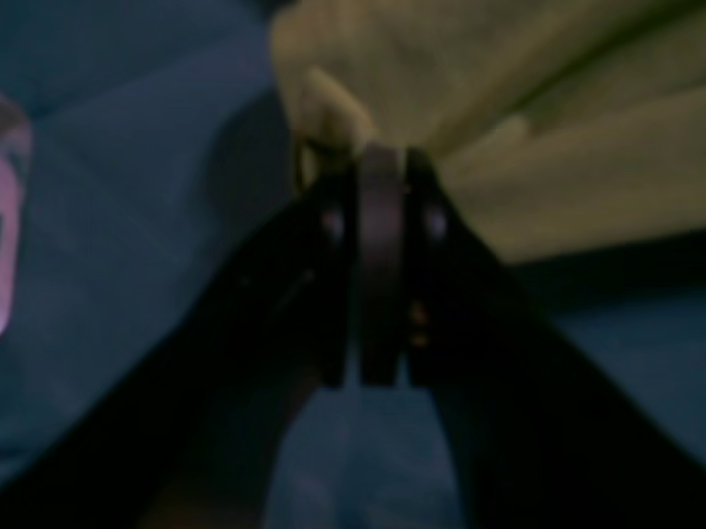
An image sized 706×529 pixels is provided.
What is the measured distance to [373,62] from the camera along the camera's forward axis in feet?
0.46

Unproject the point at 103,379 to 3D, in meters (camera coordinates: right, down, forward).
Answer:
(-0.097, 0.045, 0.221)

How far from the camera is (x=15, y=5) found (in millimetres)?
200

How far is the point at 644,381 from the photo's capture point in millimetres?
144

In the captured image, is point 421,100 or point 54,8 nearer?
point 421,100

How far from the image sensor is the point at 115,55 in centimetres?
18.8

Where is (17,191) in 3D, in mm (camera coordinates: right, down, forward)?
(-130, -29, 218)

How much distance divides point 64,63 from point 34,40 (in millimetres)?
16

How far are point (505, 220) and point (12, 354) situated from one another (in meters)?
0.21

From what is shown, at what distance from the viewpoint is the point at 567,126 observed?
0.427 feet

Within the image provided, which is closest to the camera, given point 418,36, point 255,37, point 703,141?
point 703,141

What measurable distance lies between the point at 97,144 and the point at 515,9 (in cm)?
15.0

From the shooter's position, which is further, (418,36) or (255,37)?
(255,37)

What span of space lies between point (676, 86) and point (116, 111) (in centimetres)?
17.3

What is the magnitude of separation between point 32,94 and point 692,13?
0.703ft

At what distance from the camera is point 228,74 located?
6.84 inches

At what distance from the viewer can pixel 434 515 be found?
0.18m

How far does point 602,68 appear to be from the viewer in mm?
128

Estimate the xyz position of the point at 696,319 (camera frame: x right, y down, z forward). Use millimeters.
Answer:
(88, 14, 136)

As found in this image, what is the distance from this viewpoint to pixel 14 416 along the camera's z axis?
246 mm

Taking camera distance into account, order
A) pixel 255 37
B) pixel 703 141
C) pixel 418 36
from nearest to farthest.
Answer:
pixel 703 141 < pixel 418 36 < pixel 255 37

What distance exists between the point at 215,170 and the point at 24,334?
0.12 metres

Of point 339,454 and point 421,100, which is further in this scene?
point 339,454
